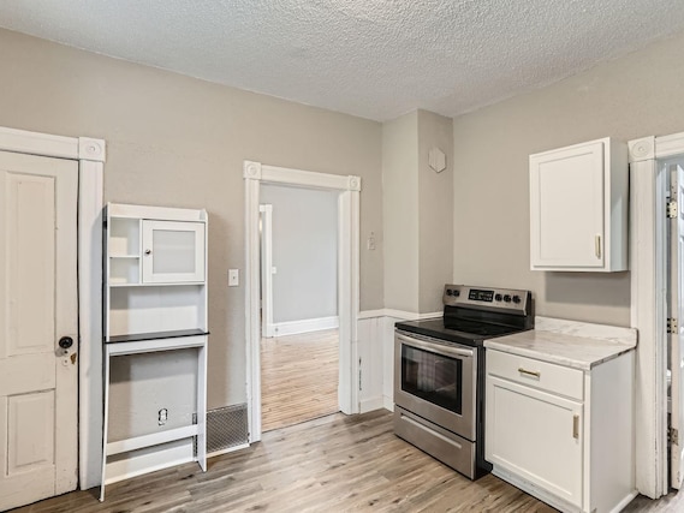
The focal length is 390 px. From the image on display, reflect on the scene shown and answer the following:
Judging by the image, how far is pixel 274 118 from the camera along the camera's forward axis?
3109 mm

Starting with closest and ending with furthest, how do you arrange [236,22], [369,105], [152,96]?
[236,22]
[152,96]
[369,105]

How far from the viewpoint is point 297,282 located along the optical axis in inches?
280

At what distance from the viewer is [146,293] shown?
2.56 meters

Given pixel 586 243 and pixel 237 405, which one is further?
pixel 237 405

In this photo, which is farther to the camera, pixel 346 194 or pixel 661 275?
pixel 346 194

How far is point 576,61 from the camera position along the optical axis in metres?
2.53

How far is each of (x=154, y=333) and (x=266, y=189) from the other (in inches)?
171

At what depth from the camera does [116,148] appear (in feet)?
8.18

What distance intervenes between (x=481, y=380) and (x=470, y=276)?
1105 mm

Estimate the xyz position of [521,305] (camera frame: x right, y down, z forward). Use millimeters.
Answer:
(1333, 367, 2942)

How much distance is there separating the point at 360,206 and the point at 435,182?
70cm

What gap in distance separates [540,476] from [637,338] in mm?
1001

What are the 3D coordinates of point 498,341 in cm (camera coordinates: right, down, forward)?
(99, 54, 251)

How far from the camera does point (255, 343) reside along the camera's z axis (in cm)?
299

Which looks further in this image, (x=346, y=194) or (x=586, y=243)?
(x=346, y=194)

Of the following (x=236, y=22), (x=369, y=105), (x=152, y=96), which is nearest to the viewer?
(x=236, y=22)

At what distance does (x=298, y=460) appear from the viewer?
2.74 meters

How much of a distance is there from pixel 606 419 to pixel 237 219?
103 inches

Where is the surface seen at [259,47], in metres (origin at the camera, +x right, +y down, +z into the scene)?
(-0.50, -1.26, 2.37)

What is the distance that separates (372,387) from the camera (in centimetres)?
365

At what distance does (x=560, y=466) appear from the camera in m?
2.12

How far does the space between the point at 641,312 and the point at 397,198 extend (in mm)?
1974
